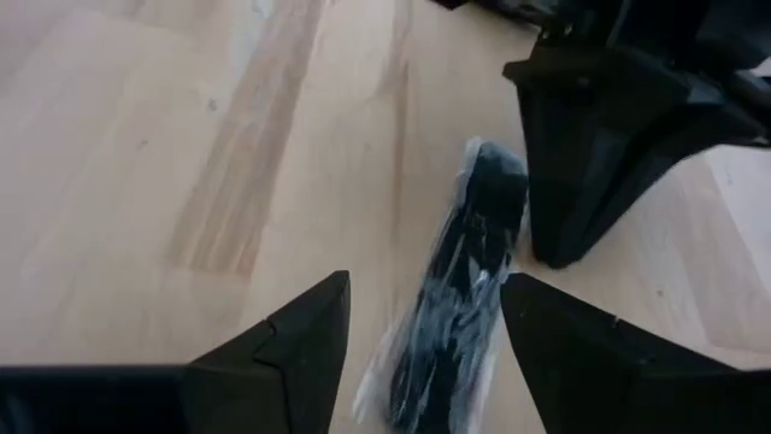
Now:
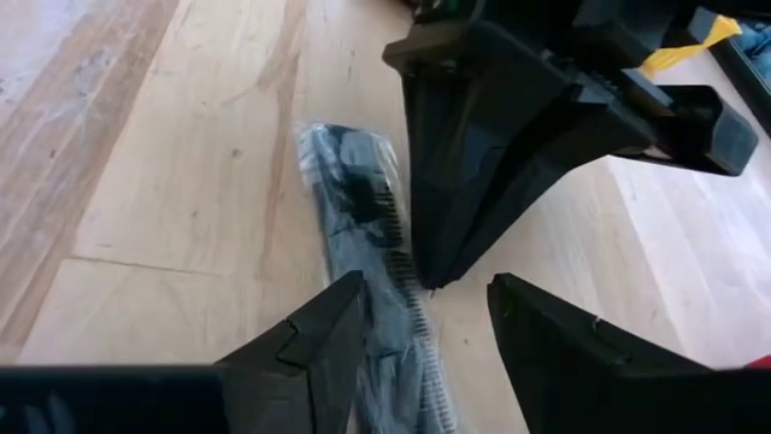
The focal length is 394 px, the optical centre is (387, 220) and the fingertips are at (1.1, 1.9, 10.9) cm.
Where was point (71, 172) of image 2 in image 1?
[262, 163]
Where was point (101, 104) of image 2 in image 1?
[274, 113]
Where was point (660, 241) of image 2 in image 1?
[755, 224]
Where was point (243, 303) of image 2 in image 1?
[383, 265]
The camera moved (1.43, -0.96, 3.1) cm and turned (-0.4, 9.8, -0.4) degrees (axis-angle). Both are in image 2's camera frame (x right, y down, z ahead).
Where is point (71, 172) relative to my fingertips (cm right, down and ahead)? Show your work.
Match in image 1: (262, 163)
Lens distortion: small
Without the rotation = (262, 163) rotated by (0.4, -9.8, 0.4) degrees = (183, 155)
Shift in x = 183 - 71 = 112 px
Pixels from centre = 183 - 387 = -204 px
Depth = (focal length · move right - pixels from centre · move ahead) / shift = (394 · 1.43 - (-204) · 3.1) / 112 = (563.42 - (-632.4)) / 112 = 1195.82 / 112 = 10.7 cm
Right of the camera = (x - centre x) · depth / focal length = (71 - 387) · 10.7 / 394 = -8.6 cm
Down from the camera = (y - centre y) · depth / focal length = (172 - 220) · 10.7 / 394 = -1.3 cm
Offset = (right, down, depth) - fingertips = (-8.6, -1.3, 10.7) - (1.1, 1.9, 10.9) = (-9.7, -3.2, -0.2) cm
Is that point where the fingertips would close? no
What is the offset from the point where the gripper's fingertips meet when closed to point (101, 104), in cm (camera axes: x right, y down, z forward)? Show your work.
Match in image 1: (274, 113)
Lens distortion: small
Without the rotation = (274, 113) rotated by (0.4, -9.8, 0.4) degrees = (197, 102)
Shift in x = 197 - 101 = 96 px
Pixels from centre = 197 - 387 = -190 px
Depth = (focal length · move right - pixels from centre · move ahead) / shift = (394 · 1.43 - (-190) · 3.1) / 96 = (563.42 - (-589)) / 96 = 1152.42 / 96 = 12.0 cm
Right of the camera = (x - centre x) · depth / focal length = (101 - 387) · 12.0 / 394 = -8.7 cm
Down from the camera = (y - centre y) · depth / focal length = (104 - 220) · 12.0 / 394 = -3.5 cm
Offset = (right, down, depth) - fingertips = (-8.7, -3.5, 12.0) - (1.1, 1.9, 10.9) = (-9.8, -5.4, 1.1) cm
Is that point where the fingertips would close? no
